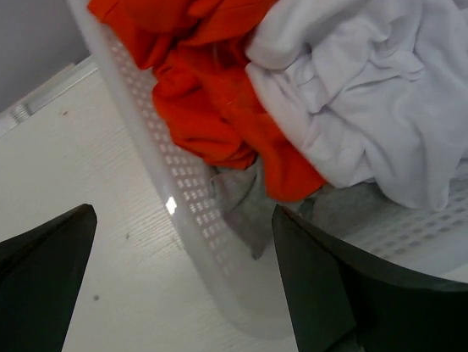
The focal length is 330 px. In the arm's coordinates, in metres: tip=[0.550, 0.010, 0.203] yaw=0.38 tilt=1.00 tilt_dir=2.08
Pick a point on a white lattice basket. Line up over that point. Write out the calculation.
White lattice basket: at (197, 198)
Going straight down, the gripper lands at: (219, 213)
Error right in the image ≈ -0.015 m
Error up in the image ≈ 0.011 m
Image right, in the arm's axes = (cos(yaw), sin(yaw)) = (cos(0.38), sin(0.38)) = (0.929, 0.371)
Image up, in the arm's axes = (-sin(yaw), cos(yaw)) = (-0.371, 0.929)
Move = error right · image right + error up · image up = -0.015 · (0.929, 0.371) + 0.011 · (-0.371, 0.929) = (-0.018, 0.005) m
Goal = tip + move = (0.550, 0.010) + (-0.018, 0.005) = (0.532, 0.015) m
Length of the move = √((-0.018)² + 0.005²) = 0.019 m
Lined up to begin with (within 0.02 m)? 0.019 < 0.02, so yes
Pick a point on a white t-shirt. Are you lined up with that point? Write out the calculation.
White t-shirt: at (358, 79)
Going straight down, the gripper lands at: (219, 213)
Error right in the image ≈ 0.098 m
Error up in the image ≈ 0.088 m
Image right, in the arm's axes = (cos(yaw), sin(yaw)) = (cos(0.38), sin(0.38)) = (0.929, 0.371)
Image up, in the arm's axes = (-sin(yaw), cos(yaw)) = (-0.371, 0.929)
Move = error right · image right + error up · image up = 0.098 · (0.929, 0.371) + 0.088 · (-0.371, 0.929) = (0.058, 0.118) m
Goal = tip + move = (0.550, 0.010) + (0.058, 0.118) = (0.608, 0.128) m
Length of the move = √(0.058² + 0.118²) = 0.131 m
Lined up (within 0.02 m)? 0.131 ≥ 0.02, so no
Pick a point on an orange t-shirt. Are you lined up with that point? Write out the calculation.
Orange t-shirt: at (197, 70)
Going straight down, the gripper lands at: (219, 213)
Error right in the image ≈ -0.012 m
Error up in the image ≈ 0.104 m
Image right, in the arm's axes = (cos(yaw), sin(yaw)) = (cos(0.38), sin(0.38)) = (0.929, 0.371)
Image up, in the arm's axes = (-sin(yaw), cos(yaw)) = (-0.371, 0.929)
Move = error right · image right + error up · image up = -0.012 · (0.929, 0.371) + 0.104 · (-0.371, 0.929) = (-0.050, 0.092) m
Goal = tip + move = (0.550, 0.010) + (-0.050, 0.092) = (0.500, 0.102) m
Length of the move = √((-0.050)² + 0.092²) = 0.105 m
Lined up (within 0.02 m)? 0.105 ≥ 0.02, so no
